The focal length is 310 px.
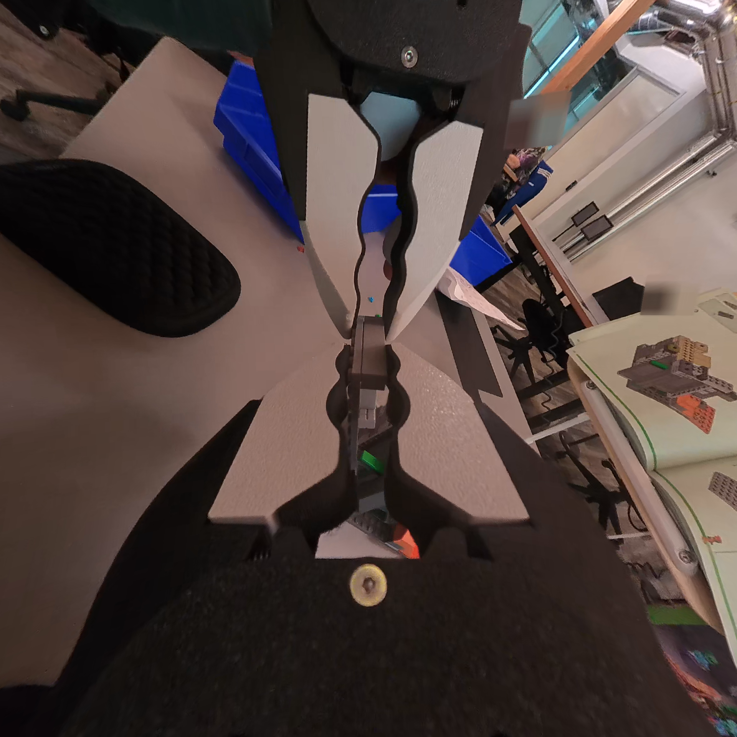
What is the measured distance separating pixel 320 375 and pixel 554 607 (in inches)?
3.19

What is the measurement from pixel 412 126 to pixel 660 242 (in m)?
5.490

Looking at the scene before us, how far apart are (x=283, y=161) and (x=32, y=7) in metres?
1.207

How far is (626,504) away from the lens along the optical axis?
8.818 ft

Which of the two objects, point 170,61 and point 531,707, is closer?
point 531,707

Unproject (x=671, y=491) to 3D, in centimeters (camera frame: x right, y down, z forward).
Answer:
(30.3, 12.3, 30.9)

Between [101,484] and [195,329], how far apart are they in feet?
0.455

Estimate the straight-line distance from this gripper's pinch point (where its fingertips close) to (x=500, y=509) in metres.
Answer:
0.092

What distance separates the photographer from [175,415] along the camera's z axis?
24.3cm

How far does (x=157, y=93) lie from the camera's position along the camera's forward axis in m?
0.421

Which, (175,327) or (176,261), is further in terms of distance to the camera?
(176,261)

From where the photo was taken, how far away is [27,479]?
0.586 ft

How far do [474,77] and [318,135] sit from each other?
58 mm

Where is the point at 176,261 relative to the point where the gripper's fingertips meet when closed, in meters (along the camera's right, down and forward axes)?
(-0.179, -0.091, 0.144)

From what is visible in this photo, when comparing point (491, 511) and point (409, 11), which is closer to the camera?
point (491, 511)

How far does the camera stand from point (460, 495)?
0.221ft

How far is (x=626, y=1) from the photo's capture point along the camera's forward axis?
3.035 m

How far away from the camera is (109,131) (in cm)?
33.8

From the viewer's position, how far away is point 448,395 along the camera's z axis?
0.318ft

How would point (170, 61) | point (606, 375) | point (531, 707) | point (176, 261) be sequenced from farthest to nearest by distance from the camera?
1. point (170, 61)
2. point (606, 375)
3. point (176, 261)
4. point (531, 707)

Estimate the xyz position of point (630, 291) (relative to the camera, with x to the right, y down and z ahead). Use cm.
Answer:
(187.6, -55.2, 221.8)

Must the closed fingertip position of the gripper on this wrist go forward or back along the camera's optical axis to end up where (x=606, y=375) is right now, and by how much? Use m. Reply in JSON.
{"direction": "forward", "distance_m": 0.239}

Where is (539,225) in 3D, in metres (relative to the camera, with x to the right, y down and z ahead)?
(2.603, -2.166, 4.696)

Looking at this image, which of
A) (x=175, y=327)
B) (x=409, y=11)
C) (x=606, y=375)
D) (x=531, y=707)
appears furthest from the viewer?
(x=606, y=375)

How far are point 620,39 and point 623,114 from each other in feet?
3.599

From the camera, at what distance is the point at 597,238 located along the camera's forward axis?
14.368ft

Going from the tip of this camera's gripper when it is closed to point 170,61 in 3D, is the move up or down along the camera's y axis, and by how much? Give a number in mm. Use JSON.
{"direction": "up", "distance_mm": 467}
